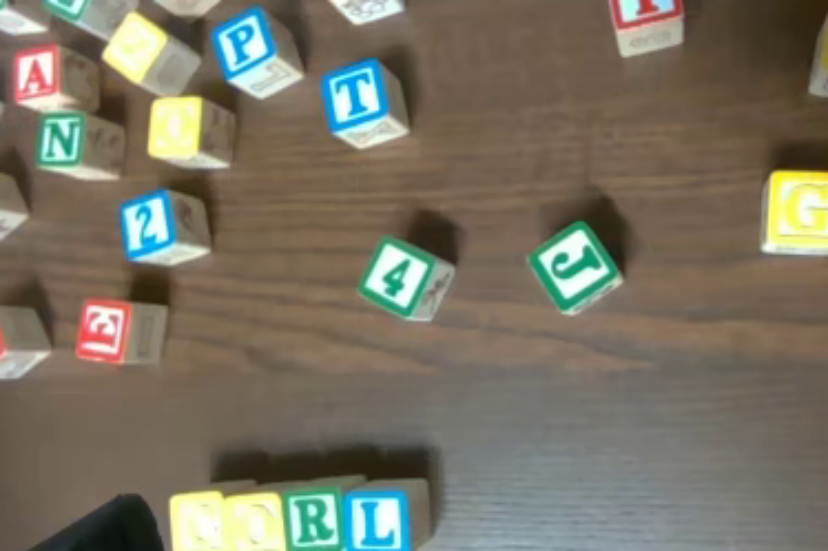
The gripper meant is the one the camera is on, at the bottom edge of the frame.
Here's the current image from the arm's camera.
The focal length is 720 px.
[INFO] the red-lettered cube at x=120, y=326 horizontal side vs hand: left
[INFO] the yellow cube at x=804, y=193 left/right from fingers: right by 12 cm
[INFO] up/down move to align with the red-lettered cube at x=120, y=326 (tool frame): down by 10 cm
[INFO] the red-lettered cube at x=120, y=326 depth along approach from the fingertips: 24 cm
